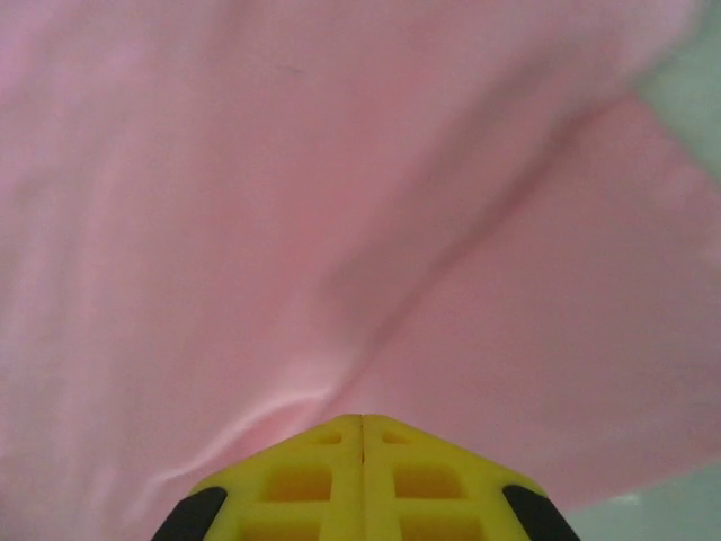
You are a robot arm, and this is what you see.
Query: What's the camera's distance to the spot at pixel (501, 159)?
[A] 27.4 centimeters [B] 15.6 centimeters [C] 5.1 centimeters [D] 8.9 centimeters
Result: B
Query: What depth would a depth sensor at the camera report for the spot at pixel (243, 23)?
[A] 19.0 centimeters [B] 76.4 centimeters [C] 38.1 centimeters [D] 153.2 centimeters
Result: A
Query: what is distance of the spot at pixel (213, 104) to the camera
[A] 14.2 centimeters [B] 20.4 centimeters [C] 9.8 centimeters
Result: B
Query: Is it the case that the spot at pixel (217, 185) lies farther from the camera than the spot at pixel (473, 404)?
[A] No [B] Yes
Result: B
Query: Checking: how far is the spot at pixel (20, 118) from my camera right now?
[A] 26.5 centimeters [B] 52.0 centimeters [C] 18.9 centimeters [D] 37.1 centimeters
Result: A
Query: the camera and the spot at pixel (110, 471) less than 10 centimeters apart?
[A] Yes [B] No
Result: B
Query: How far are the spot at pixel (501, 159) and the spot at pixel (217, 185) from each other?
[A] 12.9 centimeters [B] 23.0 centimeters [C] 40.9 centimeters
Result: A
